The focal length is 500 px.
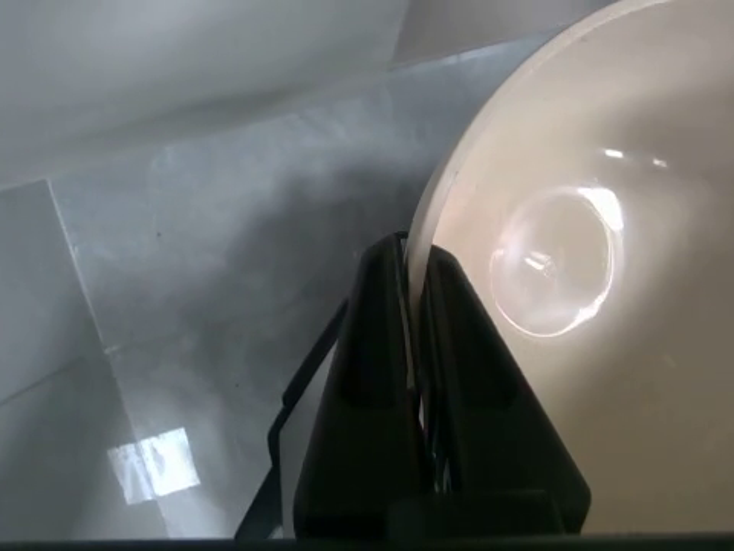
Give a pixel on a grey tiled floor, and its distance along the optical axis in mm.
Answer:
(112, 291), 626 mm

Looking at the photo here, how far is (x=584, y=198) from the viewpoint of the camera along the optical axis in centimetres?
16.9

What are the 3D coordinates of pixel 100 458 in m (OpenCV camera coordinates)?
(-0.325, 0.223, 0.601)

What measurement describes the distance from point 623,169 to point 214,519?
74.2 centimetres

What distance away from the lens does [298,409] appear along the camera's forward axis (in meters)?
0.457

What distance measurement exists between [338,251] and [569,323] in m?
0.478

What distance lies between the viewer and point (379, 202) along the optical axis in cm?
62.8

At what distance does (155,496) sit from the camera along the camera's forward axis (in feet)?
2.282

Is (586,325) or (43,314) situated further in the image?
(43,314)

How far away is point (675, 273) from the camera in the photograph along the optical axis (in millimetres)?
174

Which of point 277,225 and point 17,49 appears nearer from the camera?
point 17,49

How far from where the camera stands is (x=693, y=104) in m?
0.147

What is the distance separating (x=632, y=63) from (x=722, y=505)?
0.134m

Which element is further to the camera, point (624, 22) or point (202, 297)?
point (202, 297)

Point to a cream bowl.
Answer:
(679, 276)

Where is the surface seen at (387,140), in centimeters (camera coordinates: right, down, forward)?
(2.6, -16.6, 61.0)

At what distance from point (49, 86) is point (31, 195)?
296mm

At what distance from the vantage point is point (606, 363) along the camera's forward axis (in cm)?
17.5

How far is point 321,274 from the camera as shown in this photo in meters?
0.644
